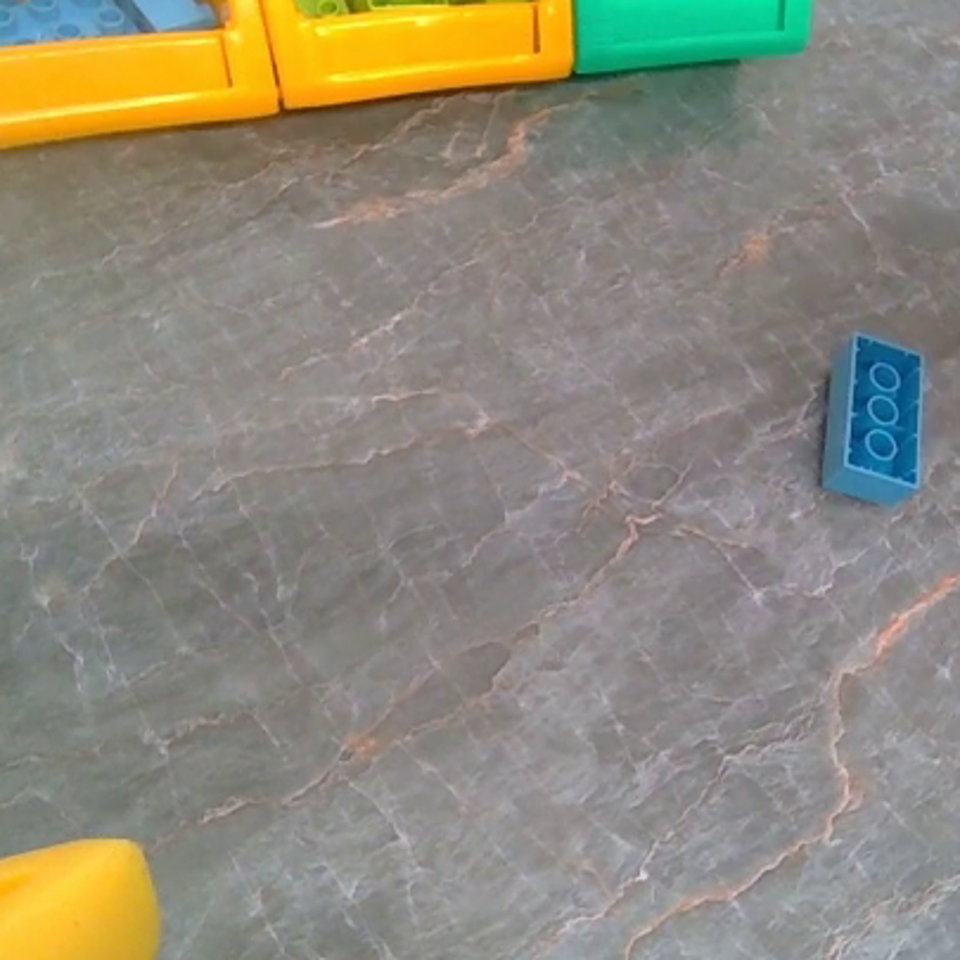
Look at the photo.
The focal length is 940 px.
Quick check: fingertips to the blue lego at (875, 418), along the approach axis, how far in centimeters? Just the number. 29.1
I'm teleoperating. How do I nudge the gripper in its own frame to get to the blue brick at (69, 15) in centimeters? left: 20.1, then up: 9.8, then forward: 31.6
What side-to-side motion aligns the claw with the blue lego at (875, 418) in centimeters? right: 10.4
